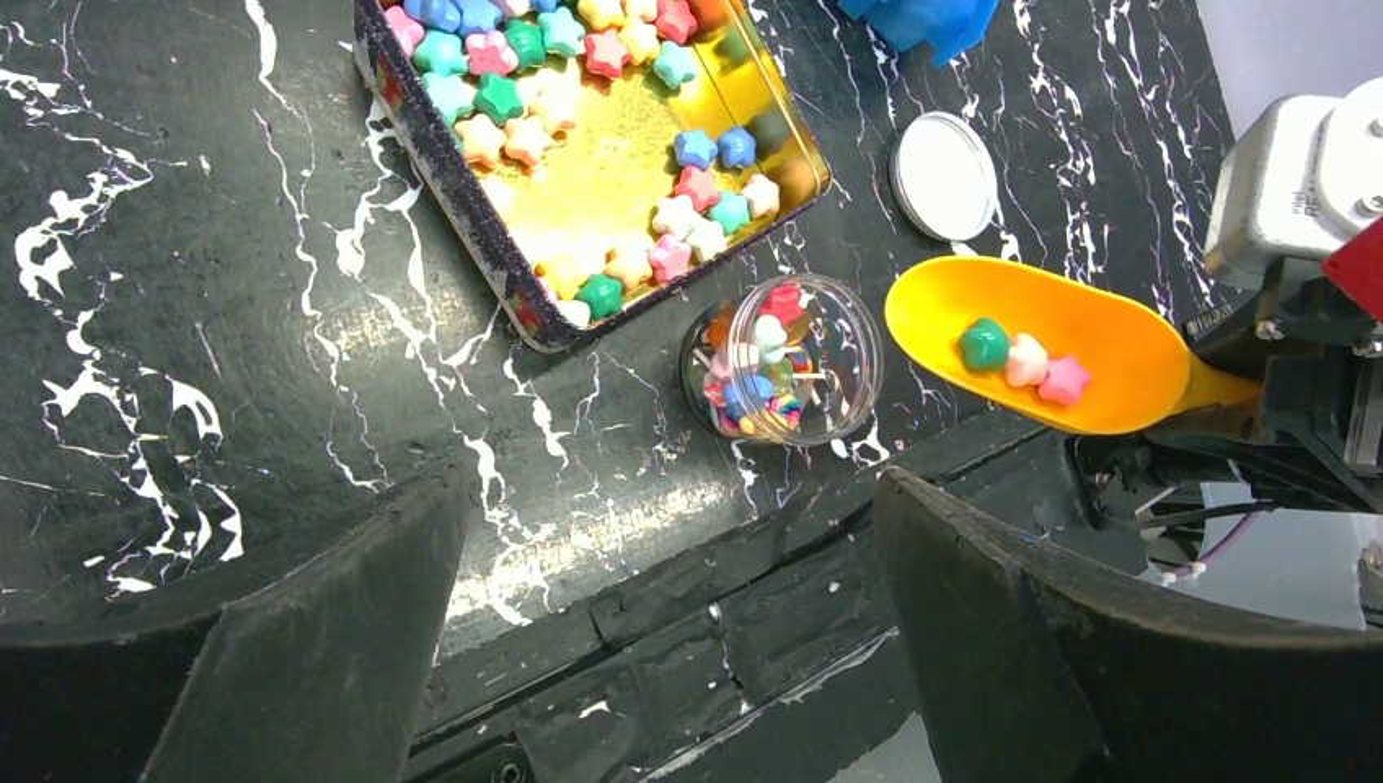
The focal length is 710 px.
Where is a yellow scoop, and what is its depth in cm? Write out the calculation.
Location: (1150, 379)
Edges: (1046, 422), (1091, 288)
Span in pixels = √((1091 − 1046)² + (422 − 288)²) = 141 px
Actual span ≈ 6.0 cm
Depth = focal length × actual span / span in pixels = 710 × 6.0 / 141 = 30.2 cm
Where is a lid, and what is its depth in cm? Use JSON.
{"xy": [943, 167], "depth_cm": 46.6}
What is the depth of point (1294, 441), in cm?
20.8
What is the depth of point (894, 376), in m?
0.436
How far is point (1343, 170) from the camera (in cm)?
15.6
